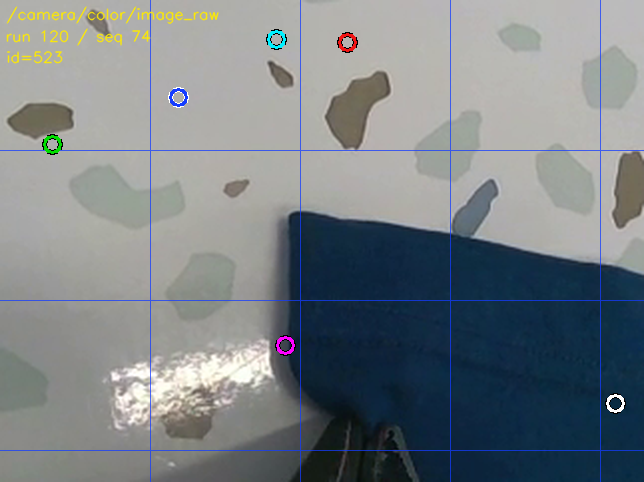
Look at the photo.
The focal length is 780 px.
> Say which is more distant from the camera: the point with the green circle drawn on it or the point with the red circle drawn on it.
the point with the red circle drawn on it
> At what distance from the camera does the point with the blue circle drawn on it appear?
15.2 centimetres
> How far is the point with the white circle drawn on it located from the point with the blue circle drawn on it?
11.5 centimetres
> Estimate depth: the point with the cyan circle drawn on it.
16.1 centimetres
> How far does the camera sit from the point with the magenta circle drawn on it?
15.0 centimetres
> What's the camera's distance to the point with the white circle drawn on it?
17.1 centimetres
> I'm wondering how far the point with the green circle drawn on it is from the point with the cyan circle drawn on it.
4.8 centimetres
